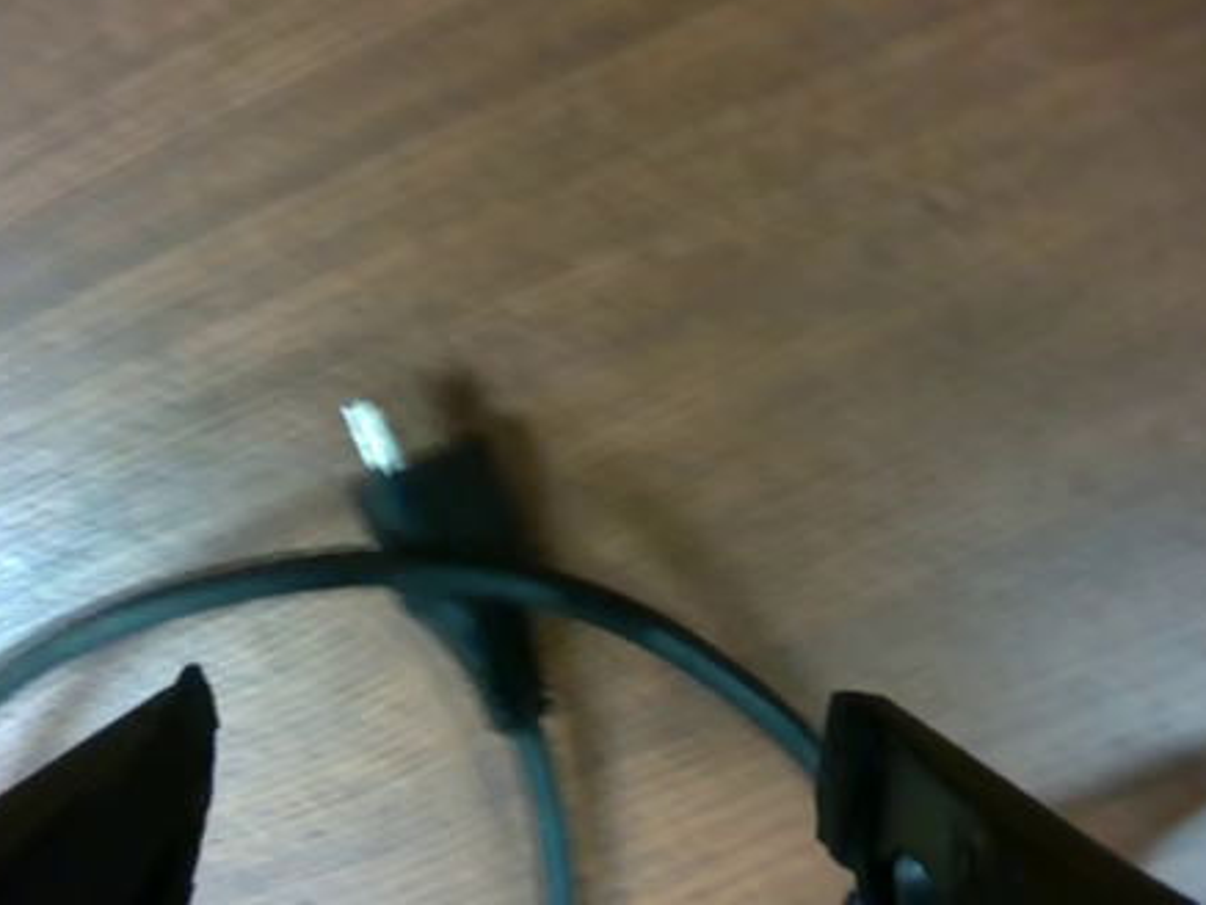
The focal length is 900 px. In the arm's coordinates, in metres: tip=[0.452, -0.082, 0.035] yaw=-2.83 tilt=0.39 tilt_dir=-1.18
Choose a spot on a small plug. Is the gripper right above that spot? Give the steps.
Small plug: at (437, 503)
Going straight down, the gripper lands at: (538, 623)
Gap right in the picture ~ -0.015 m
Gap up in the picture ~ 0.018 m
Picture right, in the arm's axes = (cos(yaw), sin(yaw)) = (cos(-2.83), sin(-2.83)) = (-0.952, -0.307)
Picture up, in the arm's axes = (-sin(yaw), cos(yaw)) = (0.307, -0.952)
Move = gap right * picture right + gap up * picture up = -0.015 * (-0.952, -0.307) + 0.018 * (0.307, -0.952) = (0.020, -0.013) m
Target = tip + move = (0.452, -0.082) + (0.020, -0.013) = (0.472, -0.095) m
Length of the move = sqrt(0.020**2 + (-0.013)**2) = 0.024 m
Lined up (within 0.02 m)? 0.024 >= 0.02, so no
